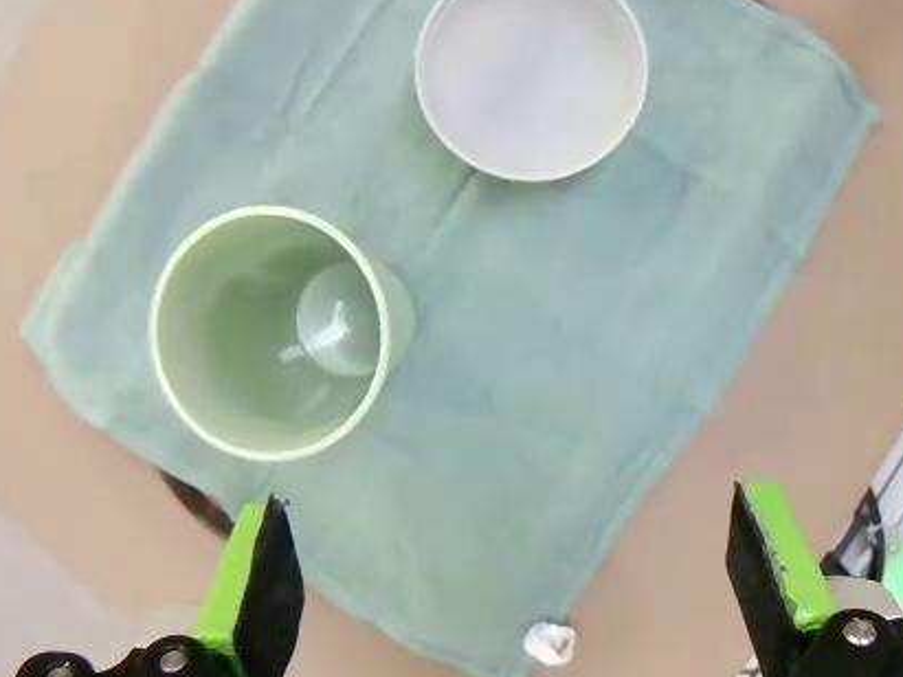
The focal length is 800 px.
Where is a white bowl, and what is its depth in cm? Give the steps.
Location: (532, 51)
Endpoints: (416, 70), (647, 70)
Size in the image = 647 - 416 = 231 px
Real size: about 11.6 cm
Depth = focal length * real size / size in the image = 800 * 11.6 / 231 = 40.2 cm
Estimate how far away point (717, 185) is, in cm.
42.9
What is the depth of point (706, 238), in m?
0.43
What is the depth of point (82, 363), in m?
0.39
